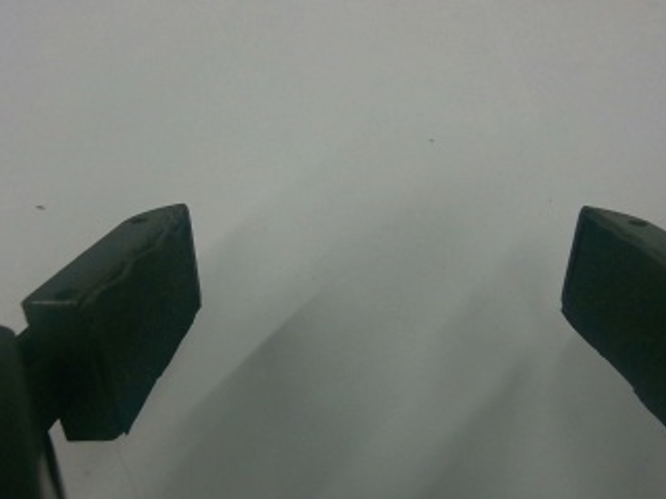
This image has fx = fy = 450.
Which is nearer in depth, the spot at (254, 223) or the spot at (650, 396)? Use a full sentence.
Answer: Of the spot at (650, 396) and the spot at (254, 223), the one nearer the lens is the spot at (650, 396).
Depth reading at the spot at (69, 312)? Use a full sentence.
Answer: The estimated depth of the spot at (69, 312) from the camera is 6.3 cm.
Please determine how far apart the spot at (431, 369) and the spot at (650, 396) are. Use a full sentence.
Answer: A string stretched from the spot at (431, 369) to the spot at (650, 396) would measure 4.9 cm.
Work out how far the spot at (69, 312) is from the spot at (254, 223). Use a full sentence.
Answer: The distance from the spot at (69, 312) to the spot at (254, 223) is 7.6 cm.
